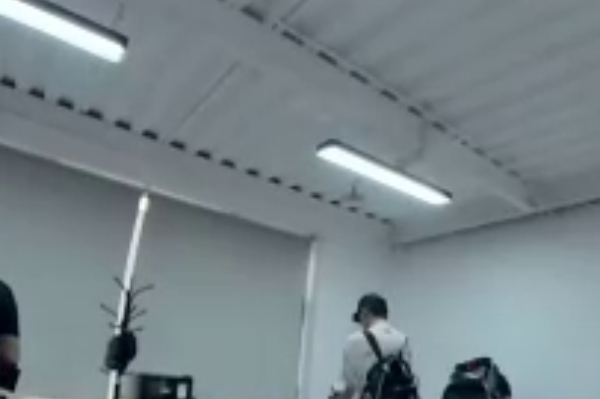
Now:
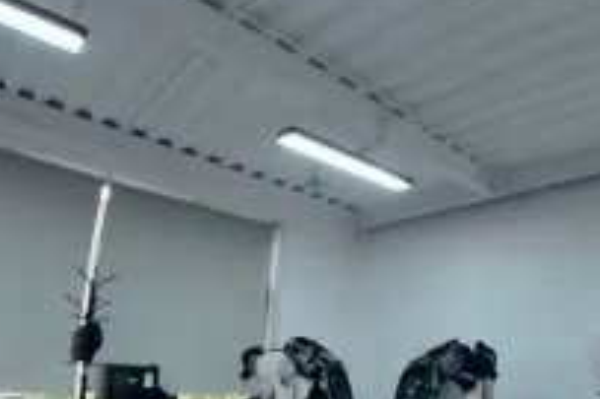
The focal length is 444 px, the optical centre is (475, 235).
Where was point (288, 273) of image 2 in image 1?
[323, 286]
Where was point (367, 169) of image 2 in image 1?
[407, 184]
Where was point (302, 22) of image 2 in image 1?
[345, 33]
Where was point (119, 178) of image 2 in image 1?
[158, 189]
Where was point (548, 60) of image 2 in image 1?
[593, 72]
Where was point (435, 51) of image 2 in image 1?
[479, 63]
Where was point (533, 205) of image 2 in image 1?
[574, 220]
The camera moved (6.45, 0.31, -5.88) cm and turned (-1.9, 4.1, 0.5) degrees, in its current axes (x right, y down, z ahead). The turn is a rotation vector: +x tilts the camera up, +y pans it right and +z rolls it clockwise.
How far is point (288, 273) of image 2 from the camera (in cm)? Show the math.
In image 1: (323, 286)
Lens distortion: too large to triangulate
Estimated depth ≈ 408.4 cm
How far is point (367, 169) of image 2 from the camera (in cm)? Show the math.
In image 1: (407, 184)
Lens distortion: small
Without the rotation = (407, 184) rotated by (1.9, -4.1, -0.5) degrees = (373, 169)
Parallax in x = 373 − 367 = 6 px, too small to triangulate
Estimated depth ≈ 301.5 cm
